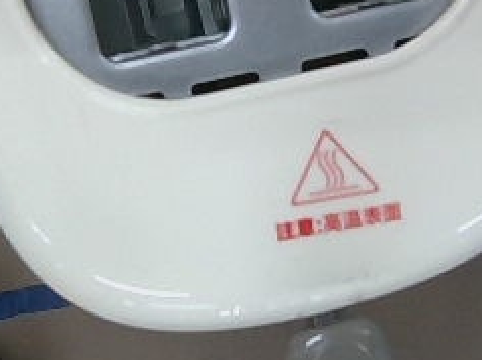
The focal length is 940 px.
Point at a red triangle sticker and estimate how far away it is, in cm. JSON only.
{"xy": [333, 174], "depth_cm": 18.5}
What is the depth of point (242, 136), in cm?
18.3
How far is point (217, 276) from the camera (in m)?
0.187
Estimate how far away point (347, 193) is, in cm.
18.6
